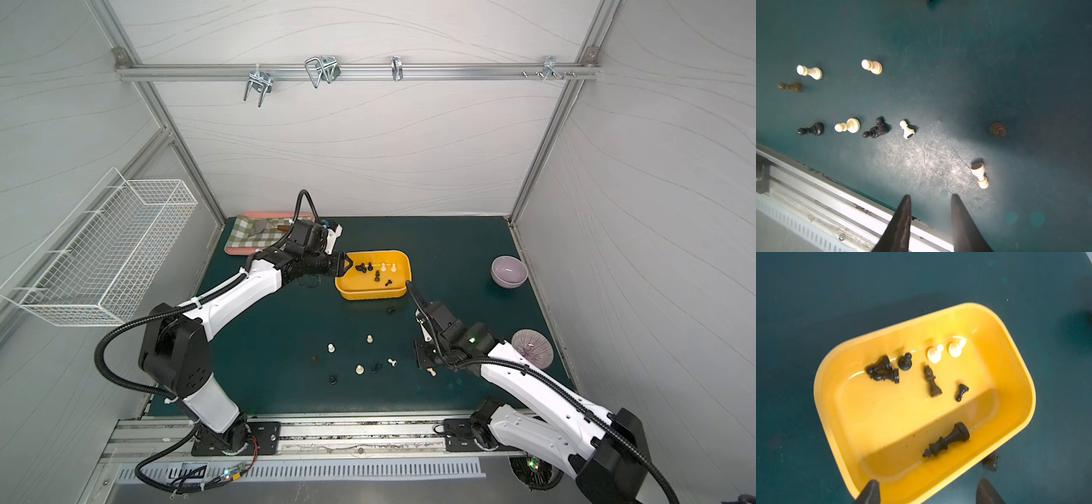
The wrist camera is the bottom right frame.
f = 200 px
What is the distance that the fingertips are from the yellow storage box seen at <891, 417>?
16.8 centimeters
